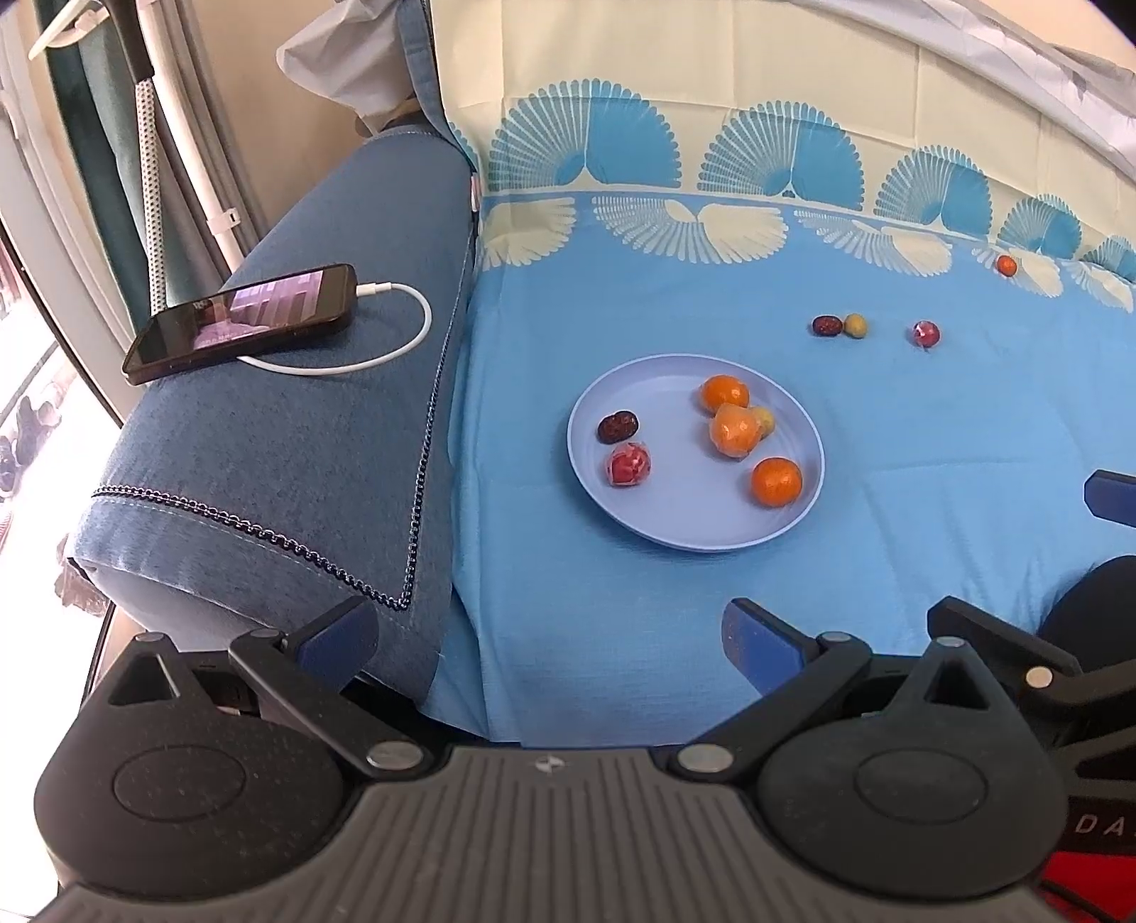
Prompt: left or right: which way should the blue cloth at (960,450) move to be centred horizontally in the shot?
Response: Left.

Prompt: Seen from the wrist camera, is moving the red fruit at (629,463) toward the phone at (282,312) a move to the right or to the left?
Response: Left.

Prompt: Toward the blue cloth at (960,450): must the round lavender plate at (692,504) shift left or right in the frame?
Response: Right.

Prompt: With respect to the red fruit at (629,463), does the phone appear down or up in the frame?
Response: Up.

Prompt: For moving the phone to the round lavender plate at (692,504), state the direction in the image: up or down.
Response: Down.

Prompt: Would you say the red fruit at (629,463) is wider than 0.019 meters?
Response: Yep.

